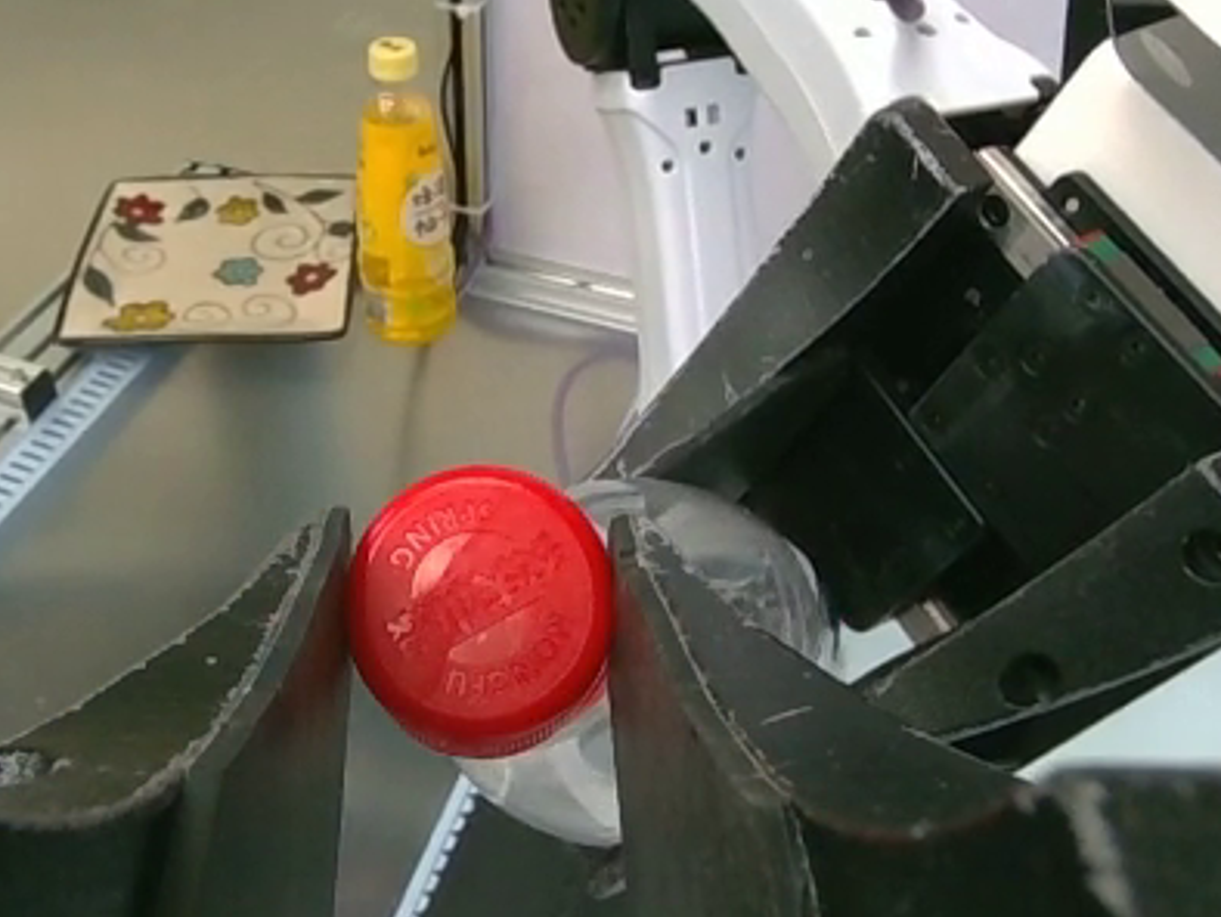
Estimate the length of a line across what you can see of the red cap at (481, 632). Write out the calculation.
Real size ≈ 3.1 cm
Edge pixels: (481, 469), (481, 757)
Size in pixels = 757 - 469 = 288 px
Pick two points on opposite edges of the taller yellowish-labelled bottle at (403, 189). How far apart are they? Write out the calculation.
Real size ≈ 6.0 cm
Edge pixels: (358, 193), (448, 187)
Size in pixels = sqrt((448 - 358)^2 + (193 - 187)^2) = 90 px
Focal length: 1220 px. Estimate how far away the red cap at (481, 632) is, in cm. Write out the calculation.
Depth = focal length * real size / size in pixels = 1220 * 3.1 / 288 = 13.1 cm
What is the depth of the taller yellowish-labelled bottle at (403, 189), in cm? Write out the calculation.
Depth = focal length * real size / size in pixels = 1220 * 6.0 / 90 = 81.3 cm
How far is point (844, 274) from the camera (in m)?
0.205
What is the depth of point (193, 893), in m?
0.066
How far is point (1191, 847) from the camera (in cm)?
3.2
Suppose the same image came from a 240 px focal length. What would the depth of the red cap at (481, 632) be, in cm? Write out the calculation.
Depth = focal length * real size / size in pixels = 240 * 3.1 / 288 = 2.6 cm
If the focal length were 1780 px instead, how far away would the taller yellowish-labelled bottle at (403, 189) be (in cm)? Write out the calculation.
Depth = focal length * real size / size in pixels = 1780 * 6.0 / 90 = 118.7 cm
